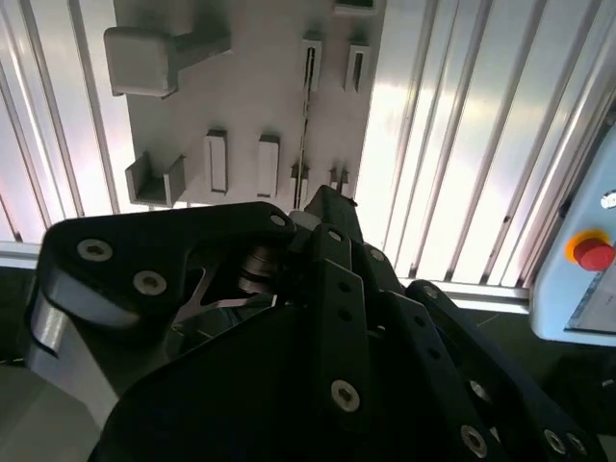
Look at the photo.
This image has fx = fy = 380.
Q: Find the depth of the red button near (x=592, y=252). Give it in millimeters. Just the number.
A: 330
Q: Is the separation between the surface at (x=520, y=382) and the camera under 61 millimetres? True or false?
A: False
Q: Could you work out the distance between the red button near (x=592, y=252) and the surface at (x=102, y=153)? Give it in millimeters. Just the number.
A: 455
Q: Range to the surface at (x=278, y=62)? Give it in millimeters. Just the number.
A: 304
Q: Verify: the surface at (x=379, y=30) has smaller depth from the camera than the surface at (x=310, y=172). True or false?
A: True
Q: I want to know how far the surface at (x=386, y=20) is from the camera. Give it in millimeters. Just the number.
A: 291
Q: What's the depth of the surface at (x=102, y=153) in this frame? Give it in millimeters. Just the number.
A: 360
